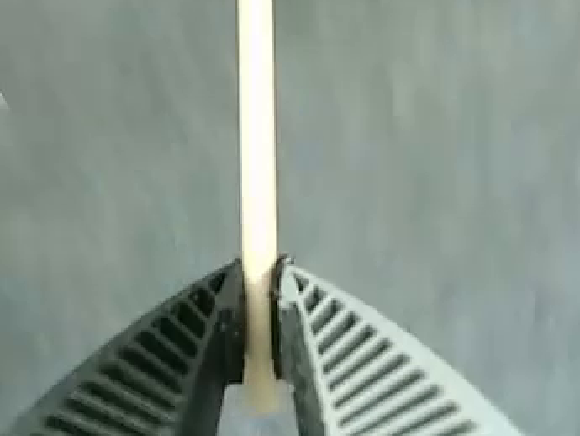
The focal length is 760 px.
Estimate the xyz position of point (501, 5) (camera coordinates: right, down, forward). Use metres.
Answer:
(0.079, -0.079, 0.277)

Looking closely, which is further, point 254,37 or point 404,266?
point 404,266

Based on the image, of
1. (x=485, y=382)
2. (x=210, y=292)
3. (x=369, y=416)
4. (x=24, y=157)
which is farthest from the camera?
(x=24, y=157)

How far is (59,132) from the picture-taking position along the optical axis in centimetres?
28.0

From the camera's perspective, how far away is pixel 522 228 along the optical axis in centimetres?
25.5

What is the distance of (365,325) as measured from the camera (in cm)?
10.8

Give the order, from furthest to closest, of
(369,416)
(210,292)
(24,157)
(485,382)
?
(24,157)
(485,382)
(210,292)
(369,416)

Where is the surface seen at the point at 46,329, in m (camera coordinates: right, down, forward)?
(-0.083, 0.037, 0.262)

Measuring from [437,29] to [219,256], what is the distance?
116 mm

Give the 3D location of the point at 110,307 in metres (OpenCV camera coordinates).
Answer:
(-0.061, 0.030, 0.262)

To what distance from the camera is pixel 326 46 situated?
11.01 inches

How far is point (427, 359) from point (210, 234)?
172 mm

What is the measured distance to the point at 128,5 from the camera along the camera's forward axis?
29.0 centimetres

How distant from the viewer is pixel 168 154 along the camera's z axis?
27.4cm

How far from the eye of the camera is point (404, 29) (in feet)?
0.915

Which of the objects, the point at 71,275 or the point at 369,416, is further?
the point at 71,275

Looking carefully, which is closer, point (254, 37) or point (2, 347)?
point (254, 37)

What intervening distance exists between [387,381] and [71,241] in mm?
193

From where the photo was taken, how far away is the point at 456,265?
255mm

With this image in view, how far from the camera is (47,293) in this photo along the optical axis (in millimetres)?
265

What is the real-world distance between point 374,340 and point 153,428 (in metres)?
0.031

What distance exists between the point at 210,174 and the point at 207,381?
0.168 metres

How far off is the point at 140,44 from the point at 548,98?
15.2 centimetres
